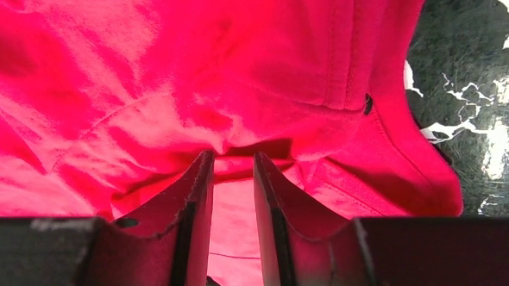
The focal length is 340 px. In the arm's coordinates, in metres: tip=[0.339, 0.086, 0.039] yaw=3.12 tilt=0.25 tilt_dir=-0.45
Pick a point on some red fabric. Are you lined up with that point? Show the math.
Red fabric: pixel (135, 38)
Where the gripper would land: (240, 131)
Offset right in the picture: about -0.047 m
Offset up in the picture: about 0.042 m
Picture right, in the arm's axes = (cos(yaw), sin(yaw)) = (cos(3.12), sin(3.12)) = (-1.000, 0.022)
Picture up, in the arm's axes = (-sin(yaw), cos(yaw)) = (-0.022, -1.000)
Move = offset right * picture right + offset up * picture up = -0.047 * (-1.000, 0.022) + 0.042 * (-0.022, -1.000) = (0.046, -0.043) m
New position = tip + move = (0.339, 0.086) + (0.046, -0.043) = (0.385, 0.043) m
Distance to move = sqrt(0.046^2 + (-0.043)^2) = 0.063 m
Lined up (within 0.02 m)? 0.063 >= 0.02, so no
